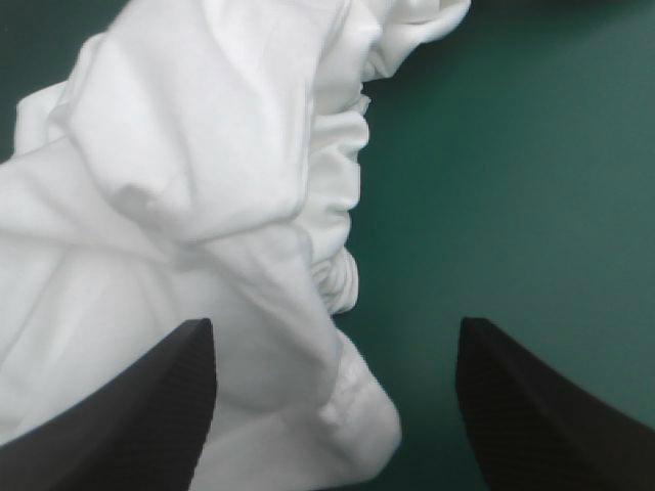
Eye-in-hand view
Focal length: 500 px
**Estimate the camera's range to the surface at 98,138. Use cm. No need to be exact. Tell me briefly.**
It's 12 centimeters away.

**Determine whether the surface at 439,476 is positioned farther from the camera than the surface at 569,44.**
no

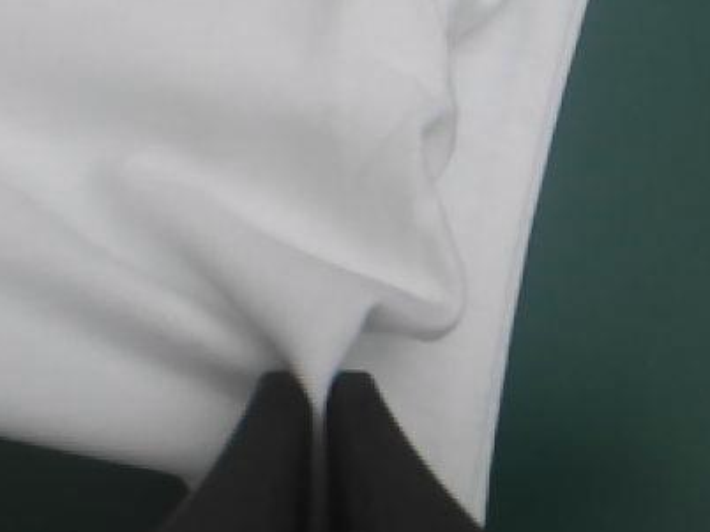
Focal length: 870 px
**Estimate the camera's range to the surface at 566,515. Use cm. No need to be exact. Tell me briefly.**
It's 17 centimeters away.

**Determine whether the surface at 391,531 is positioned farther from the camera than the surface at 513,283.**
no

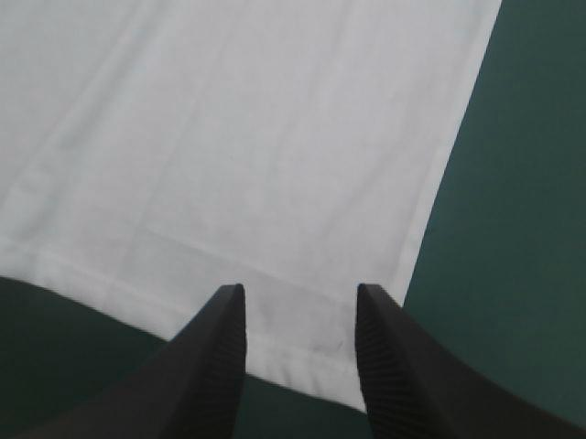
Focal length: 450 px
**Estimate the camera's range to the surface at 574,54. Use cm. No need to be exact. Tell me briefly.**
It's 28 centimeters away.

